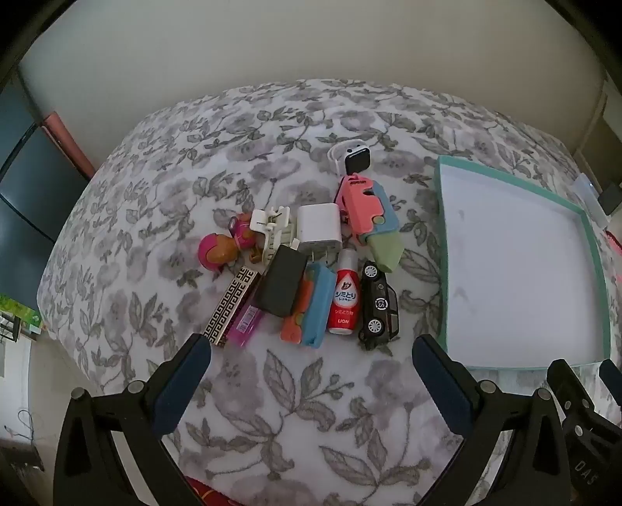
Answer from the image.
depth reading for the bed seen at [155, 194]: 315 millimeters
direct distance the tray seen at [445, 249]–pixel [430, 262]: 27 millimeters
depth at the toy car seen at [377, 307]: 170 millimeters
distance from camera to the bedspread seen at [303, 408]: 172 millimeters
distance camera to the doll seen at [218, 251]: 209 millimeters
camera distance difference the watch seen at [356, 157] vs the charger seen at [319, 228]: 35 millimeters
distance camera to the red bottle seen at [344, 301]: 187 millimeters
